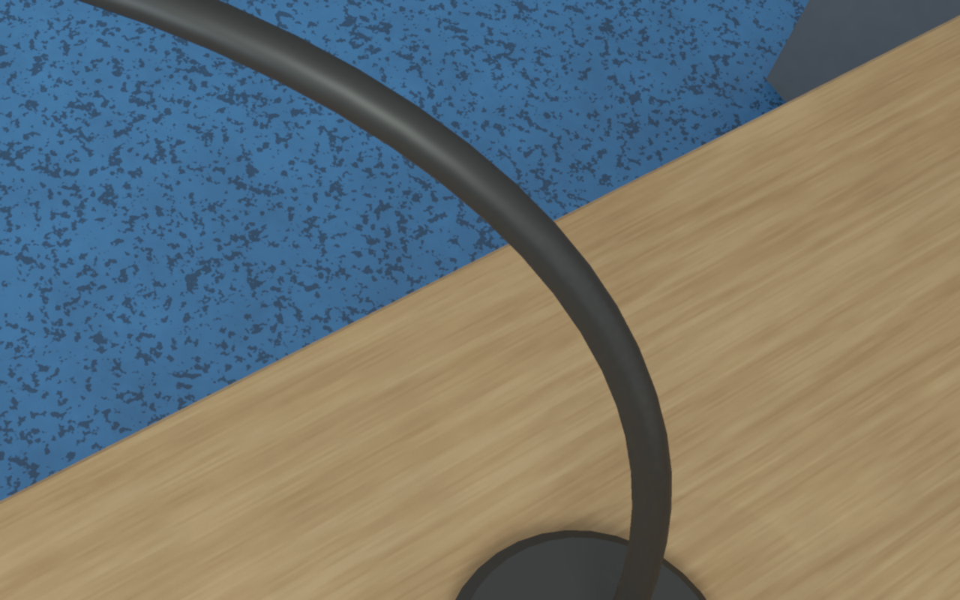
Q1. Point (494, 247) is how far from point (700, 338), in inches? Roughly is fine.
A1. 31

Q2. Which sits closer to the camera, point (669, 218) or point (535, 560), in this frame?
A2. point (535, 560)

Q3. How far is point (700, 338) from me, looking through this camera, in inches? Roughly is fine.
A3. 28

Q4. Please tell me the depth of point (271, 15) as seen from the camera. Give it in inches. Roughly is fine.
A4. 62

